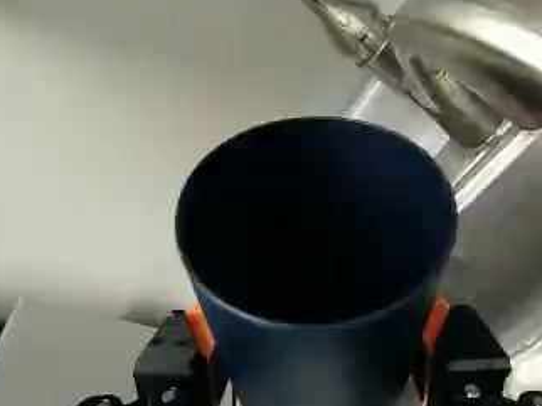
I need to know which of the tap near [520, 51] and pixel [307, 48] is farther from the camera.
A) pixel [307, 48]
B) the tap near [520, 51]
A) pixel [307, 48]
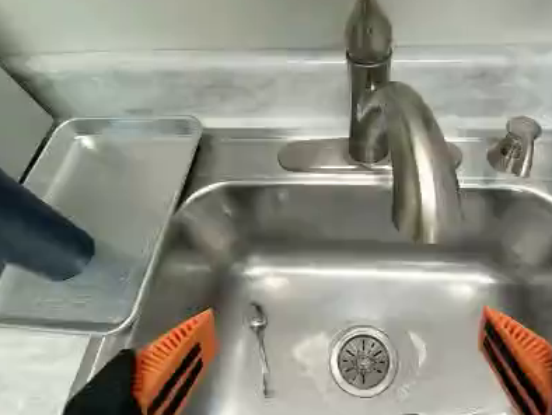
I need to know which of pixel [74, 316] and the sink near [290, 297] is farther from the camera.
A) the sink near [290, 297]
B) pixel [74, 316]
A) the sink near [290, 297]
